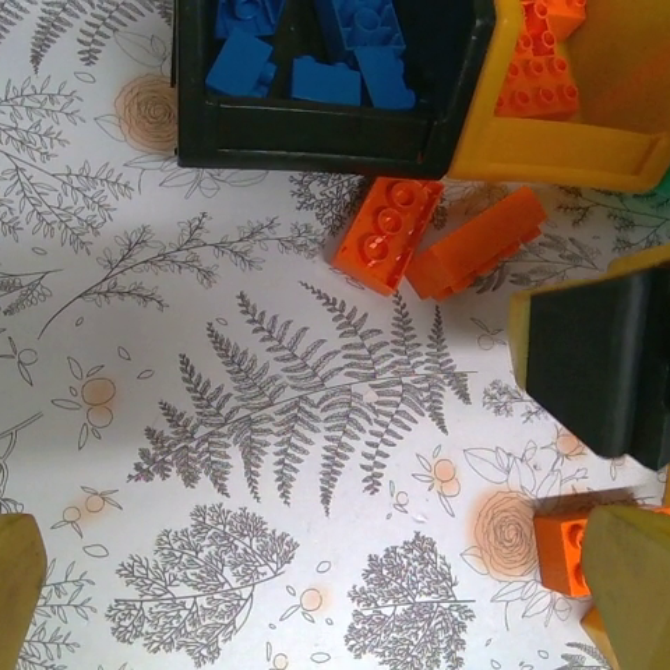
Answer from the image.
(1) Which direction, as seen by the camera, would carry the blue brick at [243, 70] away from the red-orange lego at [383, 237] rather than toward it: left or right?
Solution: left
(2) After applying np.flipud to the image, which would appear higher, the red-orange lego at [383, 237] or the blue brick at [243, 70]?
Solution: the red-orange lego
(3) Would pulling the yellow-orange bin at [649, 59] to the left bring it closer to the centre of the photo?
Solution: yes
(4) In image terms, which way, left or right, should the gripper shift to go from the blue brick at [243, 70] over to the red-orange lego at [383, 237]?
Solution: right
